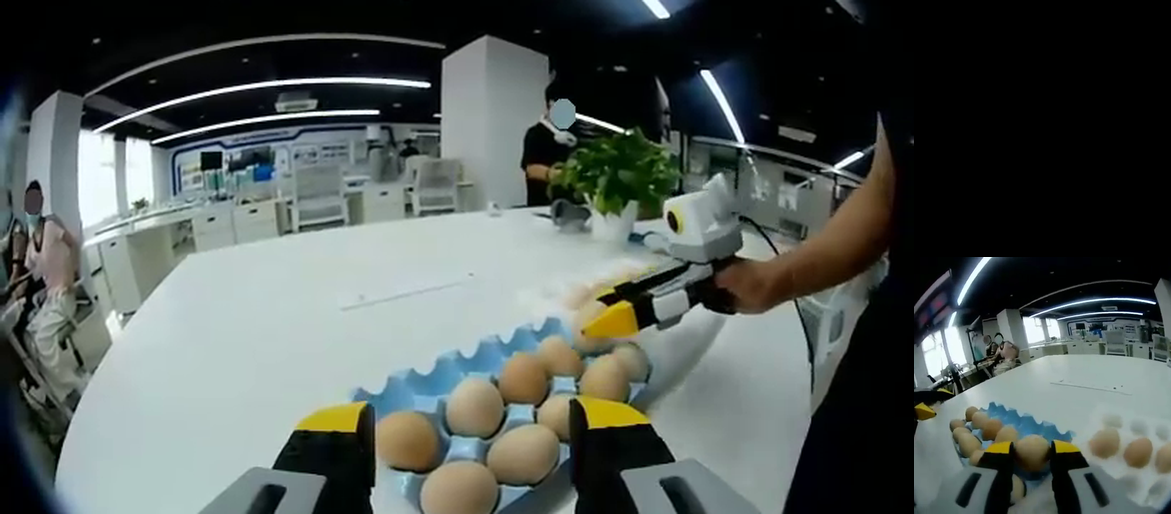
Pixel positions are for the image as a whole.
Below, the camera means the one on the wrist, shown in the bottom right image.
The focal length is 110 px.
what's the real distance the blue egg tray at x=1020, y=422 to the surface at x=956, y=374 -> around 73.5 centimeters
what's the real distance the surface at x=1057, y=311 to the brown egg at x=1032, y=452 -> around 672.8 centimeters
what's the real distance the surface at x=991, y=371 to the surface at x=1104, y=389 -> around 221.2 centimeters
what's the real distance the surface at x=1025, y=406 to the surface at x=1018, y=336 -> around 425.0 centimeters
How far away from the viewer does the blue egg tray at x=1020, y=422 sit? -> around 20.2 centimeters
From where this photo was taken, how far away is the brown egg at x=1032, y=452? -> around 9.5 centimeters
